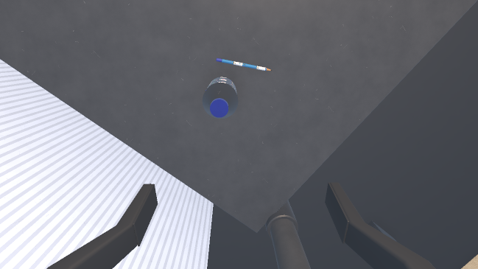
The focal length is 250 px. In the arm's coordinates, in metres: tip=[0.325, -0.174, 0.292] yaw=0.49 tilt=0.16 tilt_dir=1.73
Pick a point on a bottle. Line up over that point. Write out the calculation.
Bottle: at (220, 93)
Where the gripper would land: (232, 98)
Gap right in the picture: about -0.021 m
Gap up in the picture: about 0.009 m
Picture right, in the arm's axes = (cos(yaw), sin(yaw)) = (cos(0.49), sin(0.49)) = (0.882, 0.471)
Picture up, in the arm's axes = (-sin(yaw), cos(yaw)) = (-0.471, 0.882)
Move = gap right * picture right + gap up * picture up = -0.021 * (0.882, 0.471) + 0.009 * (-0.471, 0.882) = (-0.023, -0.002) m
Target = tip + move = (0.325, -0.174) + (-0.023, -0.002) = (0.302, -0.176) m
Distance to move = sqrt((-0.023)^2 + (-0.002)^2) = 0.023 m
Lined up before the move (within 0.02 m)? 0.023 >= 0.02, so no
